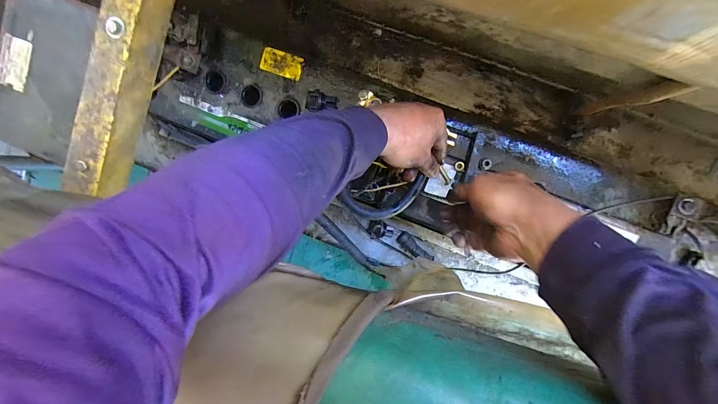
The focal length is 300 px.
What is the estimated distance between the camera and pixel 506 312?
9.64 inches

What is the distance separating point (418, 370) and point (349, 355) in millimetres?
44

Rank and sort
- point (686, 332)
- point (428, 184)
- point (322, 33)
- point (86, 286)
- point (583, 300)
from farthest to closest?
point (322, 33)
point (428, 184)
point (583, 300)
point (686, 332)
point (86, 286)

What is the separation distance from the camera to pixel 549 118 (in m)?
0.46

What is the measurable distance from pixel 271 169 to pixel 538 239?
216 millimetres

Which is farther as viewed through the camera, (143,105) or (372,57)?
(372,57)

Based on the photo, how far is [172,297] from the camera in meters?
0.16

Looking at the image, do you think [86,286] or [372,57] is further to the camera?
[372,57]

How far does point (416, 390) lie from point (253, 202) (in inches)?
6.07

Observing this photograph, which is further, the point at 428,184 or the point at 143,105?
the point at 428,184

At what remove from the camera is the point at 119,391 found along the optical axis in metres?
0.12

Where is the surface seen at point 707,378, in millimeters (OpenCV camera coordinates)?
(165, 84, 144)

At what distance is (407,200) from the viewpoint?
15.85 inches

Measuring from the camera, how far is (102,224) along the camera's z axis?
0.467ft

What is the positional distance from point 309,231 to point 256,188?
344 millimetres

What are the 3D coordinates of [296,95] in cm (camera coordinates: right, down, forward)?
(-9.2, -15.7, 44.9)

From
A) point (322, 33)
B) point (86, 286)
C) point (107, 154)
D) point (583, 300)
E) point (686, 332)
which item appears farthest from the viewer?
point (322, 33)

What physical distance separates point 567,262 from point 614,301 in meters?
0.04

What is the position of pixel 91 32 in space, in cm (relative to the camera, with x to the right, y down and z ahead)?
(-25.7, -16.3, 29.3)

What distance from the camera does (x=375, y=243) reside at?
52.9 centimetres

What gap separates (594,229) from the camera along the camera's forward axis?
221 mm

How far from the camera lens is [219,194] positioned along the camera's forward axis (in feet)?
0.58

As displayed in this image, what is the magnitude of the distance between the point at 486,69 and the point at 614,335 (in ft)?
1.35
